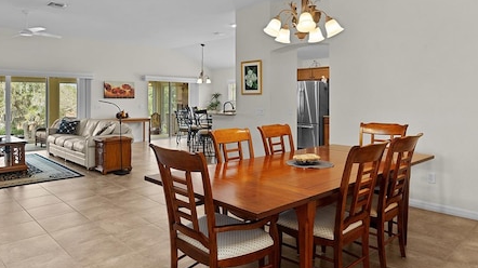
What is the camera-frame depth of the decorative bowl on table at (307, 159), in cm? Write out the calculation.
Edge pixels: (293, 160), (319, 158)
Physical size across the view ≈ 20.0 cm
Size in pixels = sqrt((319 - 293)^2 + (160 - 158)^2) = 26 px
Focal length ≈ 350 px
Distance = focal length * physical size / size in pixels = 350 * 20.0 / 26 = 269.2 cm
